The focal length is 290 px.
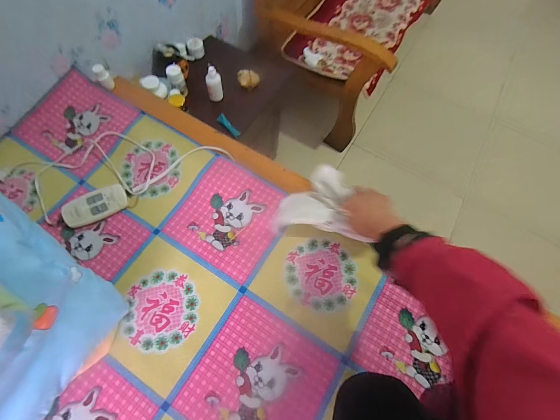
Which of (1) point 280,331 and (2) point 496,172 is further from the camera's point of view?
(2) point 496,172

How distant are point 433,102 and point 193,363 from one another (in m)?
2.004

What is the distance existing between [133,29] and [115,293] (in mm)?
666

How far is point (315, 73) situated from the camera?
1117 millimetres

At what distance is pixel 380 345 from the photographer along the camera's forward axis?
1.782ft

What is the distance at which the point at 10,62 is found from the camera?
1.814 feet

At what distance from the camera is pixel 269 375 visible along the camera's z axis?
510 mm

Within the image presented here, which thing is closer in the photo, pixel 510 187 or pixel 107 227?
pixel 107 227

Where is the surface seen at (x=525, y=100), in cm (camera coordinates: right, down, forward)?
(129.6, -57.9, 157.9)

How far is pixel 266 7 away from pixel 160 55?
43.4 centimetres

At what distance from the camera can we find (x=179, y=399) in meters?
0.483

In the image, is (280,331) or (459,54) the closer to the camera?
(280,331)

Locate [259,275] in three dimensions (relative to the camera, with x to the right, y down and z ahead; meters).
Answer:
(-0.041, 0.128, 0.576)

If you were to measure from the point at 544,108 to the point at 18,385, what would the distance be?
2.151m

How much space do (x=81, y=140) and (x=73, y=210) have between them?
0.626ft

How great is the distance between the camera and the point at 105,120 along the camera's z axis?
2.172ft

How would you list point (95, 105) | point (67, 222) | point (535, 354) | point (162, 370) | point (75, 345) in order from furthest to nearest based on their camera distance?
point (95, 105), point (67, 222), point (162, 370), point (75, 345), point (535, 354)

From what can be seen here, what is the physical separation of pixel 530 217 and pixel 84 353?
1965mm

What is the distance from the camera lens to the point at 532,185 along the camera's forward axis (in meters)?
1.547

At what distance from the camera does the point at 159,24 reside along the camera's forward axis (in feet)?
2.620

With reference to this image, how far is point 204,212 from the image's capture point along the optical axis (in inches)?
24.22

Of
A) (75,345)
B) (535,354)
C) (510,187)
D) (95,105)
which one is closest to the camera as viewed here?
(535,354)

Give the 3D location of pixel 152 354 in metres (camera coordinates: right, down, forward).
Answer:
(-0.219, 0.247, 0.504)
